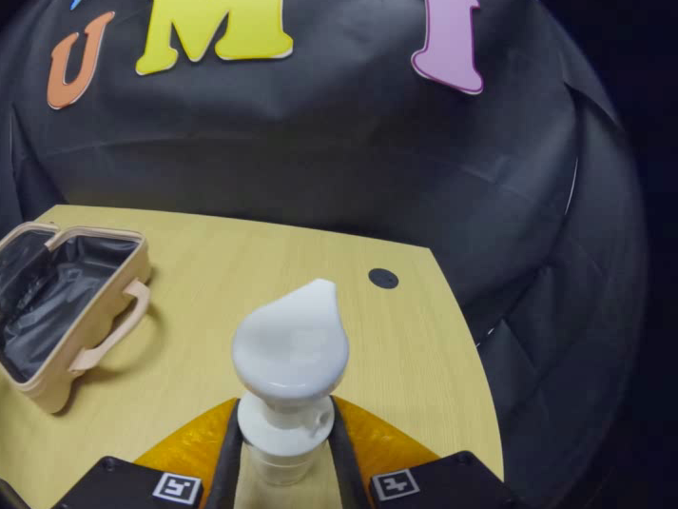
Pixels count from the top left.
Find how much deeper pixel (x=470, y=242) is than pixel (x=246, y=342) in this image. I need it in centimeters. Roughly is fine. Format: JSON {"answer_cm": 63}
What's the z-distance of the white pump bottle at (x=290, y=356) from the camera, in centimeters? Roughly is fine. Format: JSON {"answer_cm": 8}
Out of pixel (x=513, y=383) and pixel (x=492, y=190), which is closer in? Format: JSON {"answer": "pixel (x=492, y=190)"}
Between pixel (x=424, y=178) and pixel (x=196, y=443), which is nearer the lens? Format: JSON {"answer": "pixel (x=196, y=443)"}
